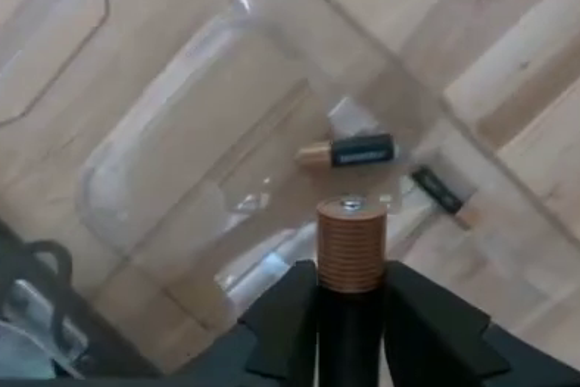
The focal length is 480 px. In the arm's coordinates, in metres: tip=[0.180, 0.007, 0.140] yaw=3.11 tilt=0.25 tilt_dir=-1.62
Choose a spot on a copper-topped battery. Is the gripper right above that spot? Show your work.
Copper-topped battery: pixel (351, 264)
Spot straight below the gripper: (354, 284)
Error right in the image ≈ -0.002 m
Error up in the image ≈ 0.009 m
Image right, in the arm's axes = (cos(yaw), sin(yaw)) = (cos(3.11), sin(3.11)) = (-1.000, 0.032)
Image up, in the arm's axes = (-sin(yaw), cos(yaw)) = (-0.032, -1.000)
Move = error right × image right + error up × image up = -0.002 × (-1.000, 0.032) + 0.009 × (-0.032, -1.000) = (0.002, -0.009) m
New position = tip + move = (0.180, 0.007) + (0.002, -0.009) = (0.182, -0.002) m
Length of the move = √(0.002² + (-0.009)²) = 0.009 m
Lined up (within 0.02 m)? 0.009 < 0.02, so yes
